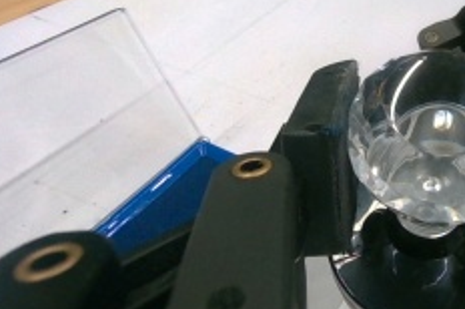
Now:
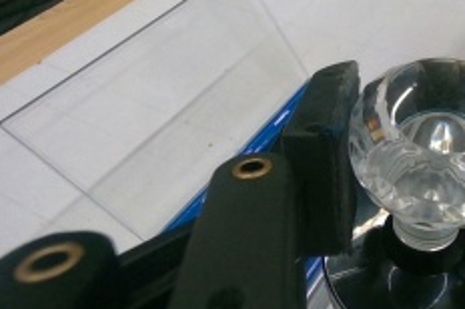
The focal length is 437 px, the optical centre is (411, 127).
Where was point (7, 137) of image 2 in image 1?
out of view
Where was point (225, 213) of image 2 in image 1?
on the gripper
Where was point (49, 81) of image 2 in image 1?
out of view
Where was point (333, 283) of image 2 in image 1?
on the gripper
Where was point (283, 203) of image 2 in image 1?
on the gripper
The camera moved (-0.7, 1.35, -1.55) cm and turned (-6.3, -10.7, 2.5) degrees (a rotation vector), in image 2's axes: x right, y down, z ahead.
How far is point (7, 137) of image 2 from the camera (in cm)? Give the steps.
Match in image 1: out of view, so can't triangulate
Estimated depth ≈ 28.6 cm
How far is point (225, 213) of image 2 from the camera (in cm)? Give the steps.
Match in image 1: it moves with the camera, so can't triangulate
Estimated depth ≈ 6.6 cm
